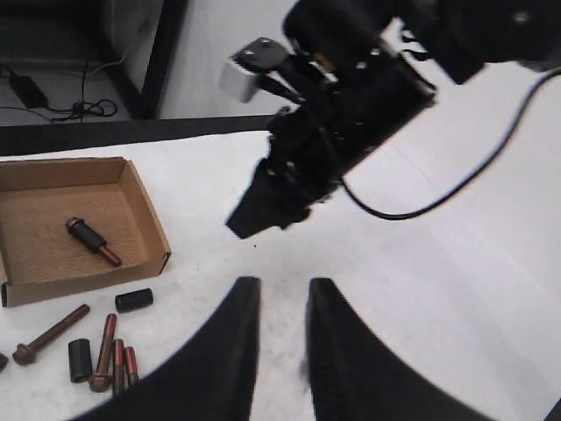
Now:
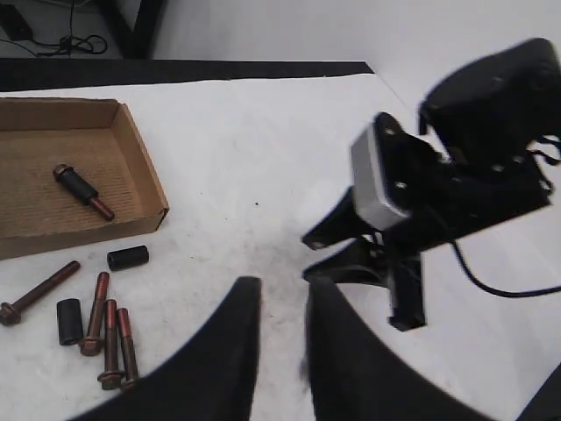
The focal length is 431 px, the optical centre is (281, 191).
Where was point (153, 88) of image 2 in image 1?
[157, 144]
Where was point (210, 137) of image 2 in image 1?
[210, 186]
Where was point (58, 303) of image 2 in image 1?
[69, 344]
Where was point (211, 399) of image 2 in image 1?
on the gripper
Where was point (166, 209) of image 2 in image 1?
[169, 253]
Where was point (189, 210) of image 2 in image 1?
[191, 253]
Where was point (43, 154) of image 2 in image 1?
[57, 209]
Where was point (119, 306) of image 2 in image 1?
[126, 345]
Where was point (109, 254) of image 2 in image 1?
[116, 297]
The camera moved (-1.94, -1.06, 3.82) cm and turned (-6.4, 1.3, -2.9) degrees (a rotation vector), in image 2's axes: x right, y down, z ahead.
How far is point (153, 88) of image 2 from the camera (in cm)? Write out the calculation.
Match in image 1: (157, 144)
Lens distortion: small
Corrected for the turn = (157, 144) rotated by (6.4, -1.3, 2.9) degrees = (148, 87)
Parallax in x = 148 − 153 = -5 px, too small to triangulate
Depth ≈ 58.5 cm
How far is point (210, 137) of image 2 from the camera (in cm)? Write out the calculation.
Match in image 1: (210, 186)
Lens distortion: small
Corrected for the turn = (210, 186) rotated by (6.4, -1.3, 2.9) degrees = (201, 134)
Parallax in x = 201 − 210 = -9 px, too small to triangulate
Depth ≈ 57.4 cm
